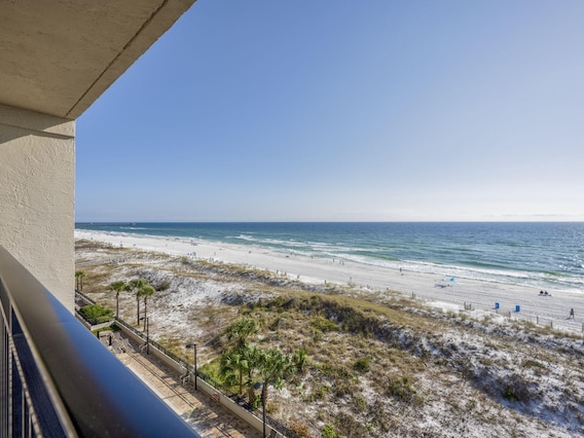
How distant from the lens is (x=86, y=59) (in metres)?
2.32

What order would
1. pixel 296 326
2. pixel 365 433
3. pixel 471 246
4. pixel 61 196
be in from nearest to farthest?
1. pixel 61 196
2. pixel 365 433
3. pixel 296 326
4. pixel 471 246

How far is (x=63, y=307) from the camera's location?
1.06m

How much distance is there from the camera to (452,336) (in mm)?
16415

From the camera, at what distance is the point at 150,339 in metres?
15.5

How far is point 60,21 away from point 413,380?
1515cm

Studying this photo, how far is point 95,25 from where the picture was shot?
77.3 inches

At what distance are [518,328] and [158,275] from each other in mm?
28351

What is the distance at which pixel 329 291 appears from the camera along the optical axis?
2690 cm

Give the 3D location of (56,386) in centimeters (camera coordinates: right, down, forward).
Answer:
(-46, 33, 61)

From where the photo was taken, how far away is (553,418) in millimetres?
11052

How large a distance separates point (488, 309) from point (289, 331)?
1628 centimetres

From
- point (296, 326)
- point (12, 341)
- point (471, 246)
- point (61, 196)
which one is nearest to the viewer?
point (12, 341)

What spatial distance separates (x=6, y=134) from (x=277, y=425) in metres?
10.1

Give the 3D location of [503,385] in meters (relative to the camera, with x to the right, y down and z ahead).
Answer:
(8.63, 6.78, 12.77)

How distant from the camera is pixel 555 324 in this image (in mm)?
20988

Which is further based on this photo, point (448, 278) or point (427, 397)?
point (448, 278)

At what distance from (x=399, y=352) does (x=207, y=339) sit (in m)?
10.0

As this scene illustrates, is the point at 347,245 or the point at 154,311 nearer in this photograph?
the point at 154,311

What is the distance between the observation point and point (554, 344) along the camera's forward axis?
647 inches

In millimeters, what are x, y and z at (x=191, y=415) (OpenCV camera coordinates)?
(-3224, 6353, 10125)

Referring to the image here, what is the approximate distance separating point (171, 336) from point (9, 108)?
54.2ft

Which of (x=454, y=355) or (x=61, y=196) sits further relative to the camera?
(x=454, y=355)
